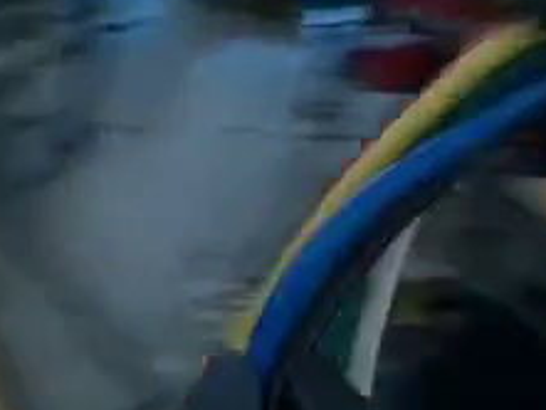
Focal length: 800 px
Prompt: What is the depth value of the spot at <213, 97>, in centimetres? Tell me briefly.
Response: The depth of the spot at <213, 97> is 314.1 centimetres.

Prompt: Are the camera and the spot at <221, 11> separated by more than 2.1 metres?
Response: Yes

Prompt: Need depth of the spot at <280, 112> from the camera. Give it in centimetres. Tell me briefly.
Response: The distance between the lens and the spot at <280, 112> is 306.9 centimetres.

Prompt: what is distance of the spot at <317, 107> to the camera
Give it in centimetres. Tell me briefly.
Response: Seen from the camera, the spot at <317, 107> lies at a depth of 304.3 centimetres.

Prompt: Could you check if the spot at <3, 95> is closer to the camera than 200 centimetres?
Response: No

